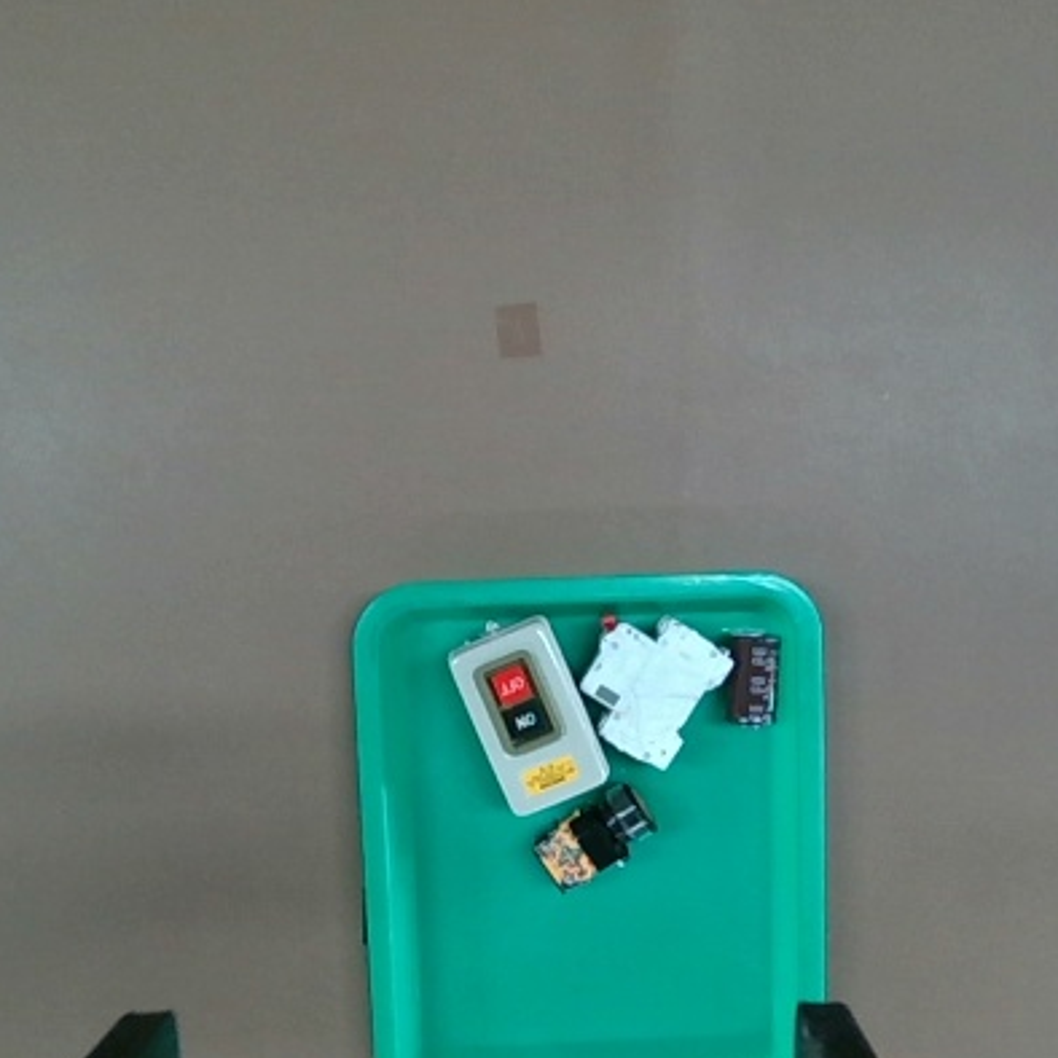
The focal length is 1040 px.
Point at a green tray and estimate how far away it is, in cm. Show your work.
Location: (618, 1005)
Edges: (366, 866), (822, 851)
Size in pixels = sqrt((822 - 366)^2 + (866 - 851)^2) = 456 px
Real size ≈ 26.4 cm
Distance = focal length * real size / size in pixels = 1040 * 26.4 / 456 = 60.2 cm
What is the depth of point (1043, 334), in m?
0.59
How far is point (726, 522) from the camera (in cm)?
60.2
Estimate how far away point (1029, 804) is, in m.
0.62
